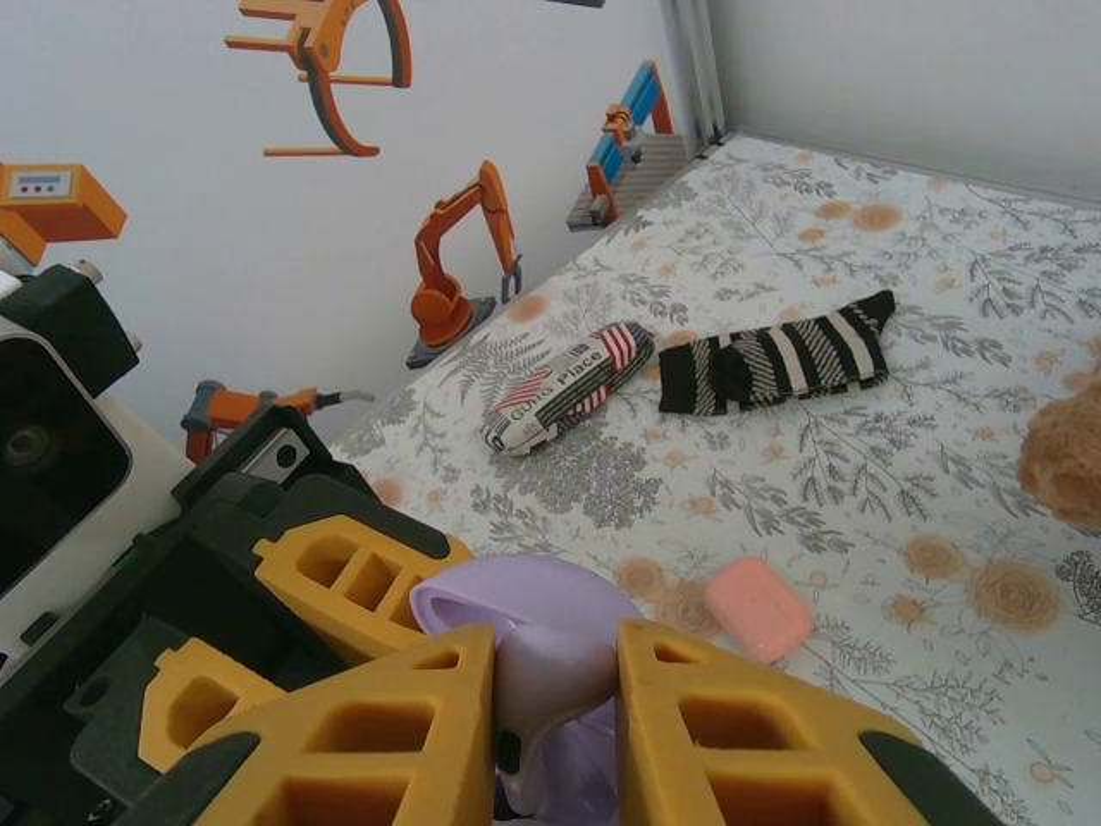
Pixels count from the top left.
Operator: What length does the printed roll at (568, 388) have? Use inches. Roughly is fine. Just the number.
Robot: 6
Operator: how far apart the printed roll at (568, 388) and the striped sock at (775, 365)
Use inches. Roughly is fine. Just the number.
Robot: 6
